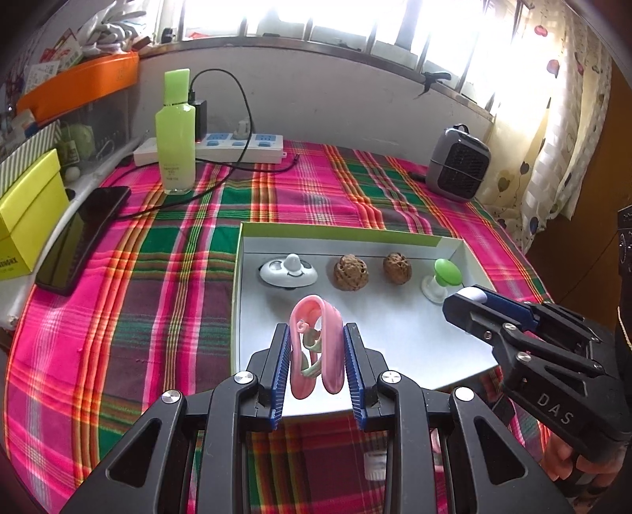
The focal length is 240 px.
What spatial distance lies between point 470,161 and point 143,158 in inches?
22.02

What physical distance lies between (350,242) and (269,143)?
22.9 centimetres

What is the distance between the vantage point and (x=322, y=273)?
214mm

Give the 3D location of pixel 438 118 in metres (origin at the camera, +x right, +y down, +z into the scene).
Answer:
(0.325, -0.397, 0.495)

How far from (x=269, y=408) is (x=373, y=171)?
41.9 cm

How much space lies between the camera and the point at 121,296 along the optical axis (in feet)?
0.52

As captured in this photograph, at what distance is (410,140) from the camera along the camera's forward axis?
542 millimetres

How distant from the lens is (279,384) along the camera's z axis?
7.9 cm

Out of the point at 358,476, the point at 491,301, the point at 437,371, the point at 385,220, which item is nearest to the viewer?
the point at 358,476

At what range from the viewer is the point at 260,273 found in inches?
7.20

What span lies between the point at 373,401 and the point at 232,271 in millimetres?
161

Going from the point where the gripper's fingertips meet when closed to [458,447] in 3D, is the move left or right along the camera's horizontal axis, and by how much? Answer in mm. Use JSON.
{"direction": "right", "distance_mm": 41}

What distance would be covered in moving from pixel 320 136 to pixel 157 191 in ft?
1.29

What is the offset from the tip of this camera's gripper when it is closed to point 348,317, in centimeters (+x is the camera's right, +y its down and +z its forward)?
(2.6, 0.4, 5.9)

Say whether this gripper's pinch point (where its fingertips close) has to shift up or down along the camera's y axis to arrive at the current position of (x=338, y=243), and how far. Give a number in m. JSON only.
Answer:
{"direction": "up", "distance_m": 0.058}

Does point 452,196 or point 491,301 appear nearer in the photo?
point 491,301

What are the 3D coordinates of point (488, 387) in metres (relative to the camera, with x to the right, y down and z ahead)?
(0.158, 0.109, 0.162)

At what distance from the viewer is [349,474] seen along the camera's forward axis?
0.11 m

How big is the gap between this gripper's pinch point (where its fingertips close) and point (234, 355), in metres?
0.05

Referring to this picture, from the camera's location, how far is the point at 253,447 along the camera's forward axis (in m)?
0.11

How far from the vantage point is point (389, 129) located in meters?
0.52

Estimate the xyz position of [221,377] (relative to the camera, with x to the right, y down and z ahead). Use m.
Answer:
(-0.061, 0.071, 0.139)

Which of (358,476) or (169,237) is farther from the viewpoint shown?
(169,237)

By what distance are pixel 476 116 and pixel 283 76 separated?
0.54m

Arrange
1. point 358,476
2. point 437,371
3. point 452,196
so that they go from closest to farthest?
1. point 358,476
2. point 437,371
3. point 452,196

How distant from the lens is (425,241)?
0.24 m

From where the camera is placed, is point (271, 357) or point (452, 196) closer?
point (271, 357)
